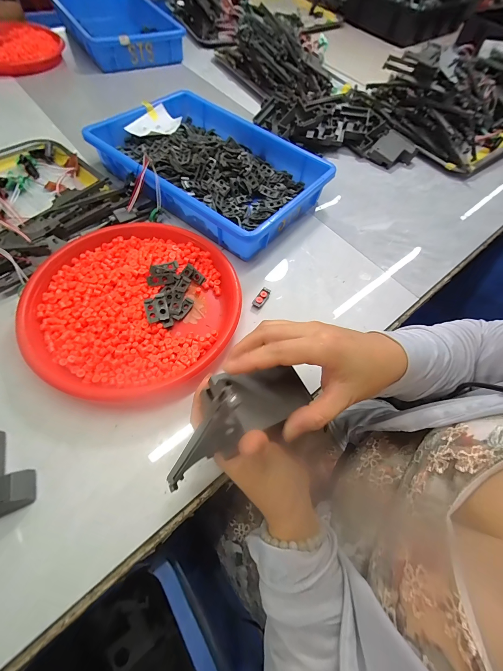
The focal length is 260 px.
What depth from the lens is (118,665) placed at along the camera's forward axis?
47.4 cm

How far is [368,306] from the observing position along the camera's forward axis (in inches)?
16.03

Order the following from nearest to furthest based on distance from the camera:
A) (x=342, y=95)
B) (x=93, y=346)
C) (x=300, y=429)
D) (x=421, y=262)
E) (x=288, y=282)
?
(x=300, y=429), (x=93, y=346), (x=288, y=282), (x=421, y=262), (x=342, y=95)

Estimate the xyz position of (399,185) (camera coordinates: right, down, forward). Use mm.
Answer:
(318, -322, 566)

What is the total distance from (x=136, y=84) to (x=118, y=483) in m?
0.931

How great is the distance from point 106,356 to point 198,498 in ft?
0.607

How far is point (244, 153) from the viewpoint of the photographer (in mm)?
491

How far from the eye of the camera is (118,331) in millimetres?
323

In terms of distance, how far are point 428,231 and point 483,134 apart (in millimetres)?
400

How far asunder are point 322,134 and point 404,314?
43.5cm

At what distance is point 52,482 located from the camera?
0.256m

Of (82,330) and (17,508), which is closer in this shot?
(17,508)

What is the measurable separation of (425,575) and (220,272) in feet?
1.169

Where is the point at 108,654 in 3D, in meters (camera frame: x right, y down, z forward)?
(-0.260, 0.581, 0.479)

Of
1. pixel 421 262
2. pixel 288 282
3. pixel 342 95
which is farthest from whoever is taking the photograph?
pixel 342 95

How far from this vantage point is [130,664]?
1.566ft

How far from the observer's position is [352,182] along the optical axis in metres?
0.541

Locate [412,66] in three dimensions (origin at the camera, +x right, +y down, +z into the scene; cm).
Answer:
(35.4, -59.1, 57.8)

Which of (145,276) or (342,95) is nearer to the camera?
(145,276)

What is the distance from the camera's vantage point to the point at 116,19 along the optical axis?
2.695 feet

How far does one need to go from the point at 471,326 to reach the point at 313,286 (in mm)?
202

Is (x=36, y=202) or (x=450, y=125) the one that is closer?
(x=36, y=202)

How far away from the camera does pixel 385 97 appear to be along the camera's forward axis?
641 millimetres
